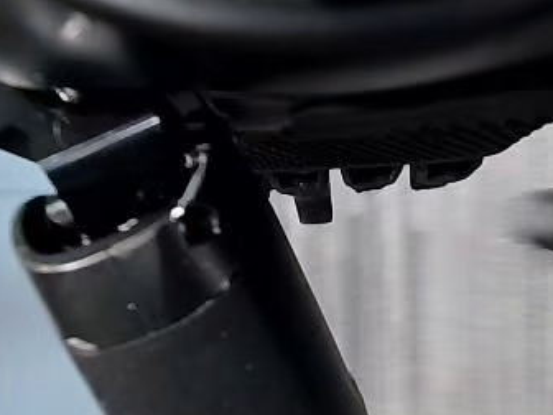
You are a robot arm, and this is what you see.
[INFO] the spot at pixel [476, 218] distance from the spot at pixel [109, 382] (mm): 559
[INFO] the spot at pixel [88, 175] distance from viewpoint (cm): 7.0
